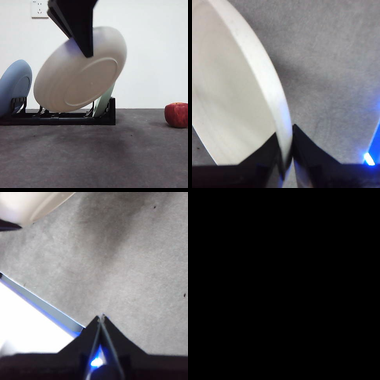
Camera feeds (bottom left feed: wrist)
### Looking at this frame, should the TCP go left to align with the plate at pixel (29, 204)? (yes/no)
Yes

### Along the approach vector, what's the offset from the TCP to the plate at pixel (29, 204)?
In the pointing direction, the distance still to close between the jaws and the plate at pixel (29, 204) is 0.097 m.

